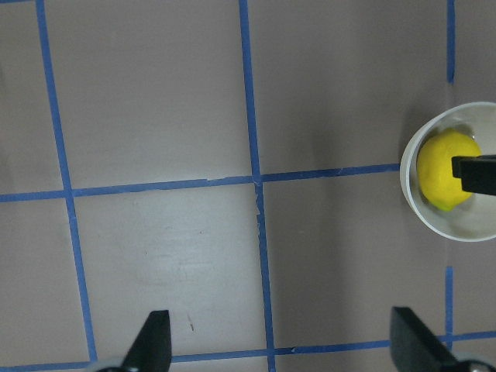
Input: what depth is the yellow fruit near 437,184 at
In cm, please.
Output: Somewhere near 40.3 centimetres.
